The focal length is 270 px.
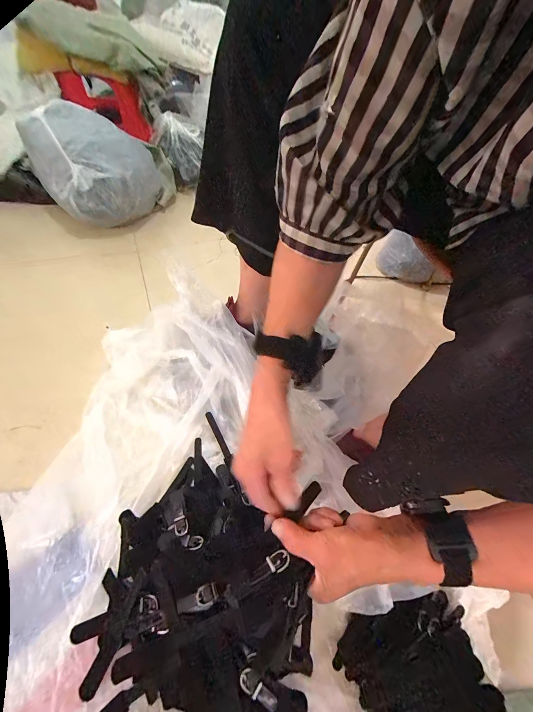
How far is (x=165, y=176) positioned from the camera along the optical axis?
0.745 metres

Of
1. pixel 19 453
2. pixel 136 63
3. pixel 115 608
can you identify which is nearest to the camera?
pixel 115 608

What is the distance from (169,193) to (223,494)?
2.628 ft

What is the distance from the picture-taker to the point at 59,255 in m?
0.683

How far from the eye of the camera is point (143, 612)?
0.933ft

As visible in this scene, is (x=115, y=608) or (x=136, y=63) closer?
(x=115, y=608)

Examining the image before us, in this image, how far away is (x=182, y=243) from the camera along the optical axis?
2.503 ft

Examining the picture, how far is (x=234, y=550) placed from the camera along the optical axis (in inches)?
12.30

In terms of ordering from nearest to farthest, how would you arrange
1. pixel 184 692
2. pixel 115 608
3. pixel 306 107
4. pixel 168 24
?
1. pixel 306 107
2. pixel 184 692
3. pixel 115 608
4. pixel 168 24

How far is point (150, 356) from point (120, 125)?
68.9cm

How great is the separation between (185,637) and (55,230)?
90.9 cm

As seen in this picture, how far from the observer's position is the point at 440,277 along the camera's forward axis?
2.334 feet

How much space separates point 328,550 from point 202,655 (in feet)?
0.588

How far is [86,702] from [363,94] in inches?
23.00

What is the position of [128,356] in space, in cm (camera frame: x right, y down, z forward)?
(-23.7, 0.0, 45.5)

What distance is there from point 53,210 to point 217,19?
79.8cm

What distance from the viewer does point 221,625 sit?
0.907 ft

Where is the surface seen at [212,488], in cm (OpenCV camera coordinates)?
(-7.7, 19.0, 38.0)

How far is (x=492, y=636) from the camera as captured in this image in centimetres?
35.3

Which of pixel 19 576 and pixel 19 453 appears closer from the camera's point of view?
pixel 19 576

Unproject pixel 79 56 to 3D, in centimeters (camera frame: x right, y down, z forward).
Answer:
(-42.0, -67.2, 59.8)

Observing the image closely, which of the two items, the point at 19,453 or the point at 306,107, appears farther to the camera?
the point at 19,453

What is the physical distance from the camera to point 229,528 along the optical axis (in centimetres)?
33.3
